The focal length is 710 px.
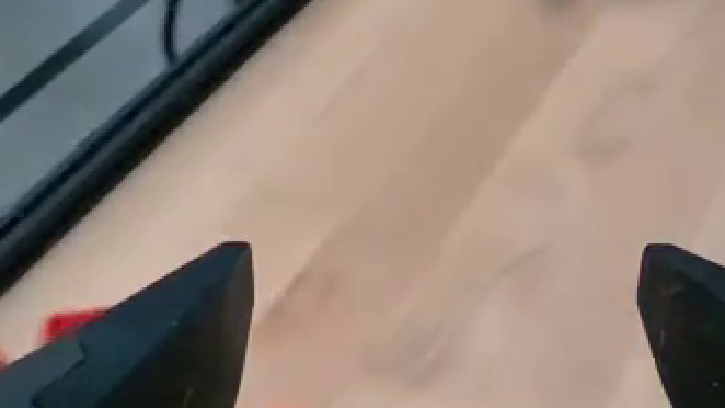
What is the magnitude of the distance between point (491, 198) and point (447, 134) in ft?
0.15

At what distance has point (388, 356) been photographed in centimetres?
29.8

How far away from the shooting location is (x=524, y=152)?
350 millimetres

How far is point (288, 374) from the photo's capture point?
0.982 feet

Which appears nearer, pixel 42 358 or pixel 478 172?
pixel 42 358

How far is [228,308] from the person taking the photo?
0.10 meters

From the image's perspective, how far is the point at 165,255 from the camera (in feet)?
1.11

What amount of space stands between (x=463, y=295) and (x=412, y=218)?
46mm

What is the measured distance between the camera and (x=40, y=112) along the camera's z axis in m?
1.62

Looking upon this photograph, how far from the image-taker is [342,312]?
31.3 centimetres

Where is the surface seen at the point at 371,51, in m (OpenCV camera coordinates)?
(0.005, -0.087, 0.402)

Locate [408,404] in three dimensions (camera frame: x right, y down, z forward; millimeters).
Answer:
(18, 79, 286)

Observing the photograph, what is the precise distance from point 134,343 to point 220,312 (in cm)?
1.8

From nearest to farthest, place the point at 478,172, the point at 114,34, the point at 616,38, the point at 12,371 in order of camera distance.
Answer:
the point at 12,371 < the point at 478,172 < the point at 616,38 < the point at 114,34

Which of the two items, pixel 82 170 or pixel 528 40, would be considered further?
pixel 528 40

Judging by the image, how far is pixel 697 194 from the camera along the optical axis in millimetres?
325

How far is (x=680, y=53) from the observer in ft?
1.23

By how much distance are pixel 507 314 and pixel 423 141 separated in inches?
4.03

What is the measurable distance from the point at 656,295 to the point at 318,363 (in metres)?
0.21

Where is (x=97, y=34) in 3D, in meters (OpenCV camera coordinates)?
(-0.658, -0.423, 1.755)

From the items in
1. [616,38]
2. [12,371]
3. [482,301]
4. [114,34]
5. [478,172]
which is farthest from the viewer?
[114,34]

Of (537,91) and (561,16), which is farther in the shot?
(561,16)

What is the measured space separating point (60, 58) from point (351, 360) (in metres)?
1.65
